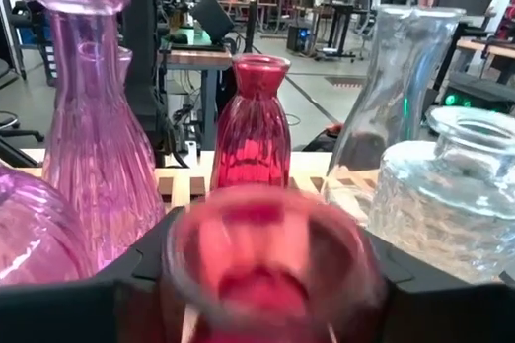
Which horizontal direction in the camera image points from the red vase located at column 252, row 162 toward the pink vase located at column 98, row 159: right or left? Answer: left
If the pink vase located at column 98, row 159 gets picked up only if it is not closer to the camera than the red vase located at column 252, row 162, does the pink vase located at column 98, row 159 get picked up? Answer: no
If the camera image is displayed rotated a half-turn, which side, right or left, would the red vase located at column 252, row 162 be on relative to the small vase located at column 453, row 213? Answer: right
If the wrist camera were remounted upside down, on which side of the gripper would the pink vase located at column 98, row 159 show up in its photos, left or right? Answer: right
If this photo were turned upside down, which would then appear higher in it: the small vase located at column 453, row 213 or the pink vase located at column 98, row 159? Answer: the small vase
